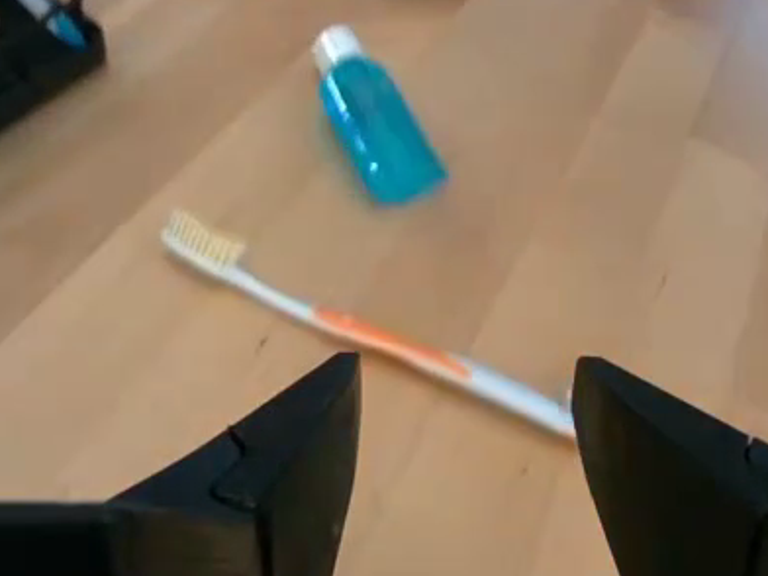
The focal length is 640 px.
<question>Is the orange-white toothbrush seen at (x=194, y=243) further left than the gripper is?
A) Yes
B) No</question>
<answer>A)</answer>
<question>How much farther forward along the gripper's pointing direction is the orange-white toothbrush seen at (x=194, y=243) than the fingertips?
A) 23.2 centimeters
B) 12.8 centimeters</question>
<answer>B)</answer>
